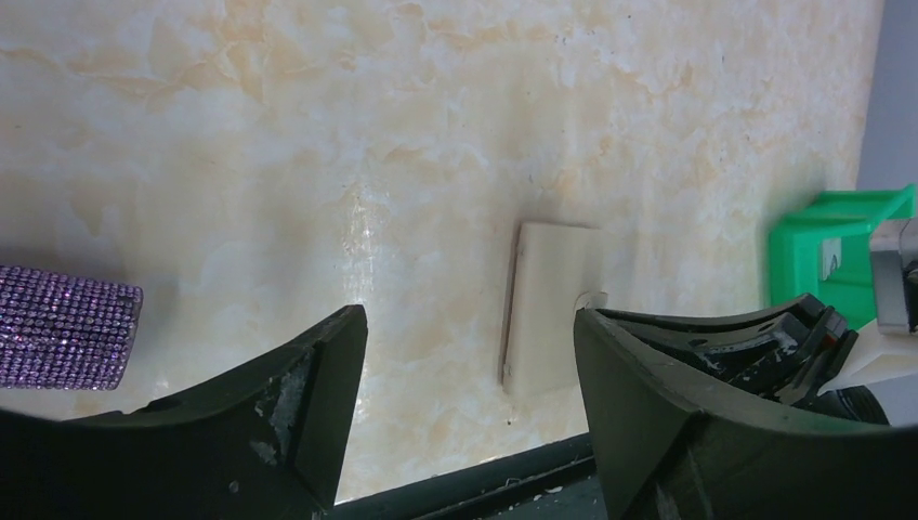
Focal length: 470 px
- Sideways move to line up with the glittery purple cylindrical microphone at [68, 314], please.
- left: 0.122 m
